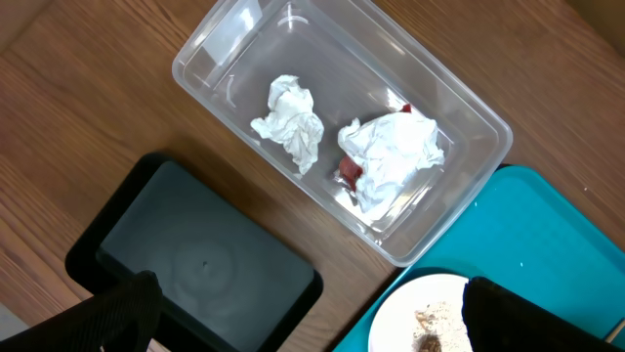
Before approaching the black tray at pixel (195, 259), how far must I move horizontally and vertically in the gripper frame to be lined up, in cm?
The in-plane displacement from the gripper axis to the black tray at pixel (195, 259) amounts to 15.4cm to the left and 20.7cm down.
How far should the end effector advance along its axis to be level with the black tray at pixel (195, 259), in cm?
The black tray at pixel (195, 259) is 25.2cm ahead.
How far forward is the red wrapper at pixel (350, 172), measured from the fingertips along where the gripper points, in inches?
10.7in ahead.
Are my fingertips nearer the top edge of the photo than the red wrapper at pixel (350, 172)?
No.
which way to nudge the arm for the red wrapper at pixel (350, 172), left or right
The answer is right.
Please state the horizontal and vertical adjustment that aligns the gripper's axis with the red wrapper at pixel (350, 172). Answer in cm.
The gripper should go 4.3cm to the right and 9.1cm down.
